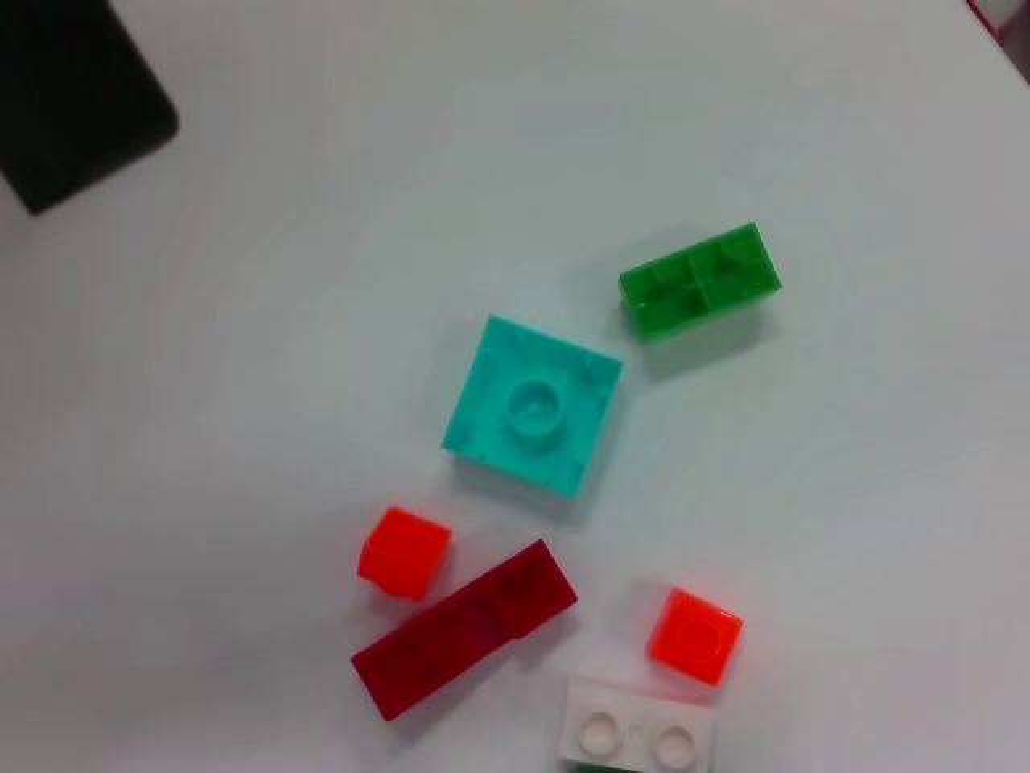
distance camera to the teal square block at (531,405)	8.7 inches
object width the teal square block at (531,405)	1.3 inches
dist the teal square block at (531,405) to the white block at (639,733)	2.9 inches
